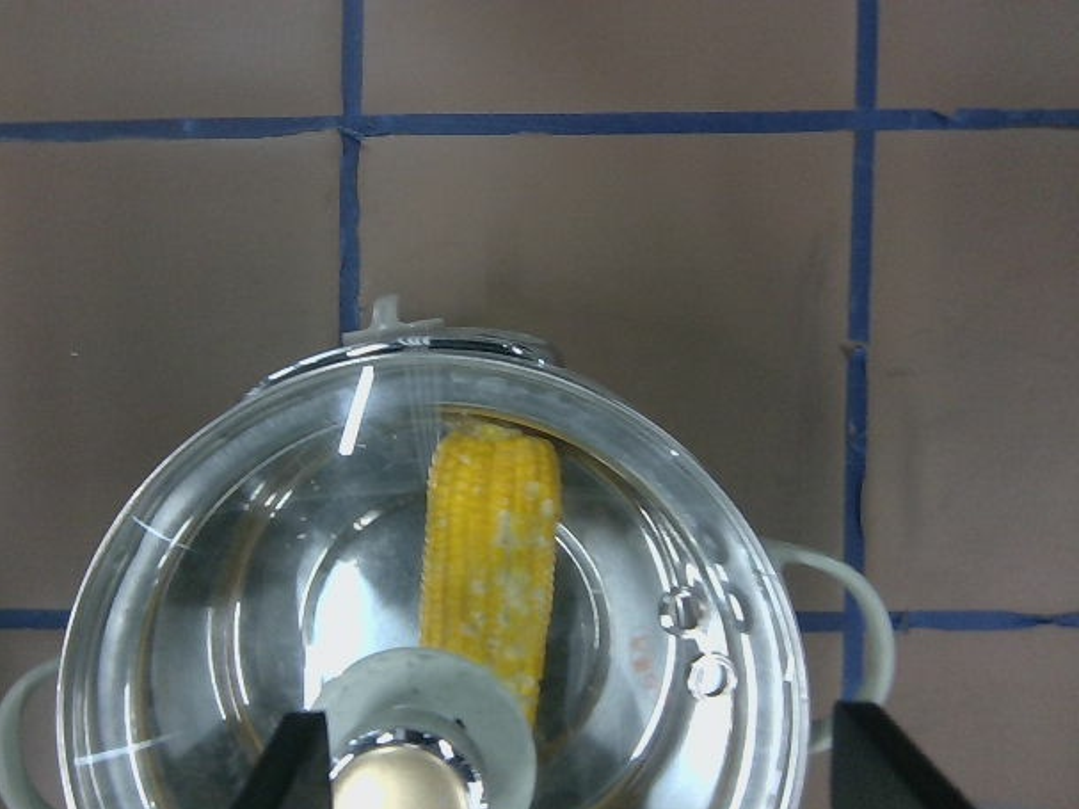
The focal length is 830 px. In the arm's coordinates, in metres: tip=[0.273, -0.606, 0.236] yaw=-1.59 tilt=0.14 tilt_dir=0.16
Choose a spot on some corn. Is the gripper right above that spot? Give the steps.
Corn: at (496, 479)
Going straight down, the gripper lands at: (557, 585)
Offset right in the image ~ -0.022 m
Offset up in the image ~ 0.043 m
Image right, in the arm's axes = (cos(yaw), sin(yaw)) = (cos(-1.59), sin(-1.59)) = (-0.019, -1.000)
Image up, in the arm's axes = (-sin(yaw), cos(yaw)) = (1.000, -0.019)
Move = offset right * image right + offset up * image up = -0.022 * (-0.019, -1.000) + 0.043 * (1.000, -0.019) = (0.043, 0.021) m
New position = tip + move = (0.273, -0.606) + (0.043, 0.021) = (0.316, -0.585) m
Length of the move = sqrt(0.043**2 + 0.021**2) = 0.048 m
Lined up (within 0.02 m)? 0.048 >= 0.02, so no
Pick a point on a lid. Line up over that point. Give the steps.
Lid: at (258, 568)
Going straight down, the gripper lands at: (557, 585)
Offset right in the image ~ -0.123 m
Offset up in the image ~ 0.007 m
Image right, in the arm's axes = (cos(yaw), sin(yaw)) = (cos(-1.59), sin(-1.59)) = (-0.019, -1.000)
Image up, in the arm's axes = (-sin(yaw), cos(yaw)) = (1.000, -0.019)
Move = offset right * image right + offset up * image up = -0.123 * (-0.019, -1.000) + 0.007 * (1.000, -0.019) = (0.009, 0.123) m
New position = tip + move = (0.273, -0.606) + (0.009, 0.123) = (0.282, -0.483) m
Length of the move = sqrt(0.009**2 + 0.123**2) = 0.123 m
Lined up to begin with (within 0.02 m)? 0.123 >= 0.02, so no
